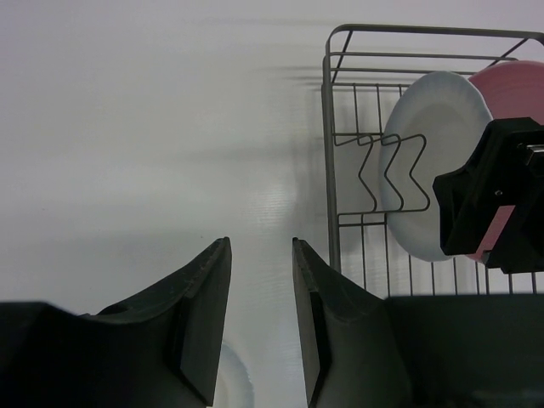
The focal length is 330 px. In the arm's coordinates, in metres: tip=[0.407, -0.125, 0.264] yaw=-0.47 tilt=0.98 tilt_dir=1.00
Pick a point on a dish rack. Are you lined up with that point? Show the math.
Dish rack: at (365, 76)
Where the gripper would land, going straight down: (236, 240)
Gap right in the picture ≈ 0.163 m
Gap up in the picture ≈ 0.207 m
Picture right, in the arm's axes = (cos(yaw), sin(yaw)) = (cos(-0.47), sin(-0.47)) = (0.892, -0.453)
Picture up, in the arm's axes = (-sin(yaw), cos(yaw)) = (0.453, 0.892)
Move = gap right × picture right + gap up × picture up = 0.163 × (0.892, -0.453) + 0.207 × (0.453, 0.892) = (0.239, 0.111) m
Target = tip + move = (0.407, -0.125) + (0.239, 0.111) = (0.646, -0.014) m
Distance to move = √(0.239² + 0.111²) = 0.264 m
Lined up (within 0.02 m)? 0.264 ≥ 0.02, so no
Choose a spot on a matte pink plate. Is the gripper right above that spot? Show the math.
Matte pink plate: at (511, 87)
Where the gripper would land, going straight down: (236, 240)
Gap right in the picture ≈ 0.255 m
Gap up in the picture ≈ 0.145 m
Picture right, in the arm's axes = (cos(yaw), sin(yaw)) = (cos(-0.47), sin(-0.47)) = (0.892, -0.453)
Picture up, in the arm's axes = (-sin(yaw), cos(yaw)) = (0.453, 0.892)
Move = gap right × picture right + gap up × picture up = 0.255 × (0.892, -0.453) + 0.145 × (0.453, 0.892) = (0.293, 0.014) m
Target = tip + move = (0.407, -0.125) + (0.293, 0.014) = (0.700, -0.111) m
Distance to move = √(0.293² + 0.014²) = 0.293 m
Lined up (within 0.02 m)? 0.293 ≥ 0.02, so no
